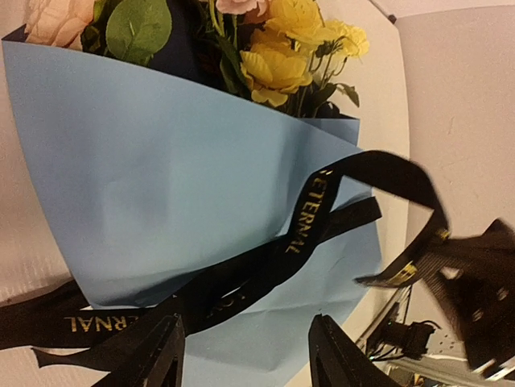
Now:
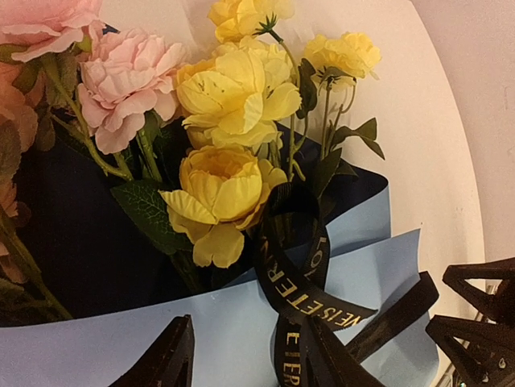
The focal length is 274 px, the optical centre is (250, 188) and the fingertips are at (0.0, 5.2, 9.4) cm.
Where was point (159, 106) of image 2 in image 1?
[262, 4]
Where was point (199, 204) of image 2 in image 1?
[267, 66]
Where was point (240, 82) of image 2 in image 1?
[312, 12]
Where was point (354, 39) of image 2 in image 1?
[357, 30]
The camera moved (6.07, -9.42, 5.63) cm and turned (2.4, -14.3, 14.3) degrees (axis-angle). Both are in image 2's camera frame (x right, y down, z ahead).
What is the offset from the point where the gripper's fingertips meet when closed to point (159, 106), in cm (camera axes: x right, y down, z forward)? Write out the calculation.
Match in image 1: (262, 4)
Lens distortion: large, but it has little effect on this depth
With the camera's turn undone = (262, 4) rotated by (-2.4, 14.3, -14.3) degrees = (285, 11)
Shift in x = 285 - 159 = 126 px
Pixels from centre = 285 - 250 = 35 px
Depth = (focal length * move right - pixels from centre * move ahead) / shift = (274 * 6.07 - 35 * 5.63) / 126 = (1663.18 - 197.05) / 126 = 1466.13 / 126 = 11.6 cm
Right of the camera ≈ -4.1 cm
Down from the camera ≈ -3.7 cm
From the fingertips = (right, down, depth) - fingertips = (-4.1, -3.7, 11.6) - (0.0, 5.2, 9.4) = (-4.1, -8.9, 2.2) cm
Between the fingers? no
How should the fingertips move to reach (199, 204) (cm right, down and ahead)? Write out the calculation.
Match in image 1: (267, 66)
Lens distortion: too large to triangulate
Estimated depth ≈ 12.8 cm
Right of the camera = (x - centre x) * depth / focal length = (199 - 250) * 12.8 / 274 = -2.4 cm
Down from the camera = (y - centre y) * depth / focal length = (204 - 188) * 12.8 / 274 = 0.7 cm
From the fingertips = (right, down, depth) - fingertips = (-2.4, 0.7, 12.8) - (0.0, 5.2, 9.4) = (-2.4, -4.5, 3.4) cm
Between the fingers? no
